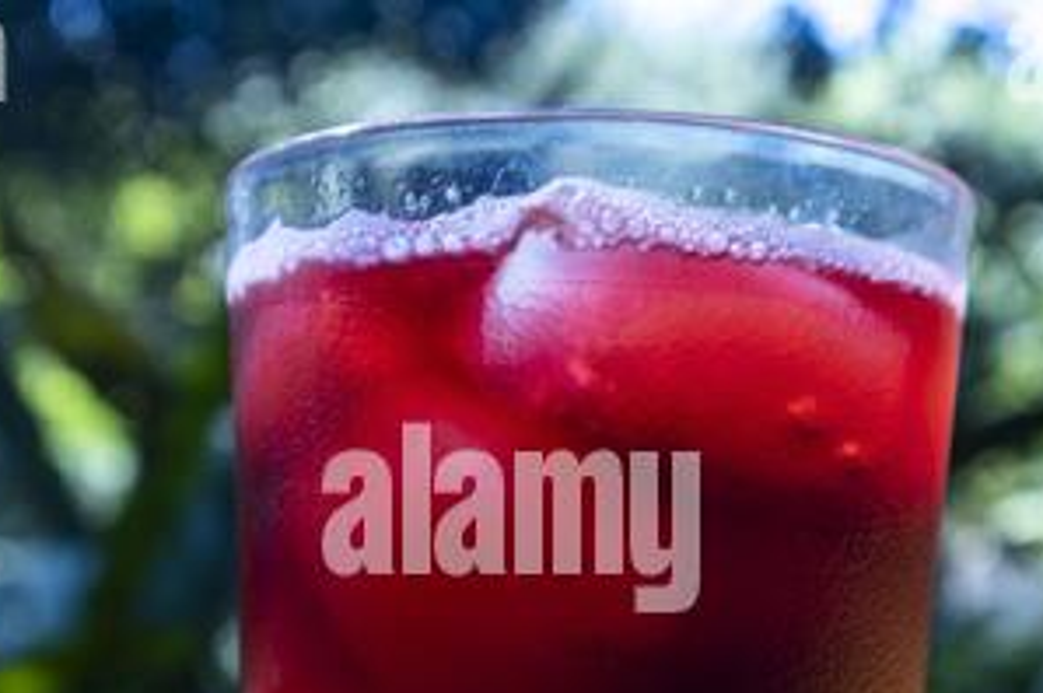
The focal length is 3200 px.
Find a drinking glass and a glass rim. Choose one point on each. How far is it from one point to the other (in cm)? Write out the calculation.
Drinking glass: pixel (586, 575), depth: about 33.5 cm
Glass rim: pixel (607, 117), depth: about 33.5 cm
Offset in the image plane: about 4.8 cm
Depth offset = 33.5 - 33.5 = 0.0 cm
Straight-line distance = sqrt(offset in the image plane^2 + depth offset^2) = sqrt(4.8^2 + 0.0^2) = 4.8 cm
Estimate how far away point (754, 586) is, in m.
0.34
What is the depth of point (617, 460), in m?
0.34
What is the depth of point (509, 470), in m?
0.34
